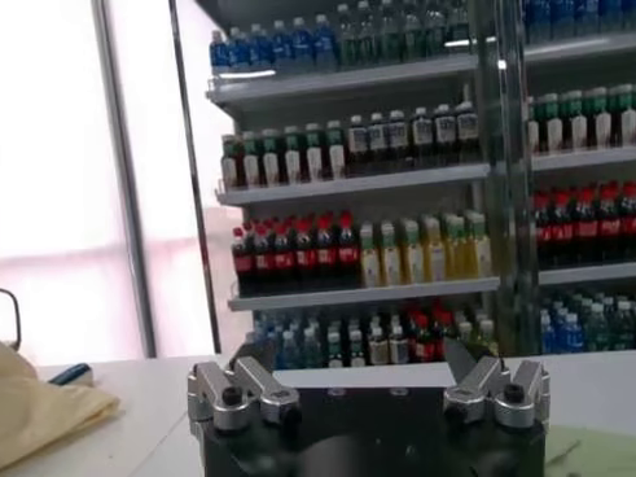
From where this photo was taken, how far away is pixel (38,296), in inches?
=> 87
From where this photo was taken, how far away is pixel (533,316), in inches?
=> 49
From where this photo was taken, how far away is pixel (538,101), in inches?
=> 54
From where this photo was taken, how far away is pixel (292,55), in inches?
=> 56
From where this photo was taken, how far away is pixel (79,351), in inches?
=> 88
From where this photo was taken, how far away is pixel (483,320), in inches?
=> 55
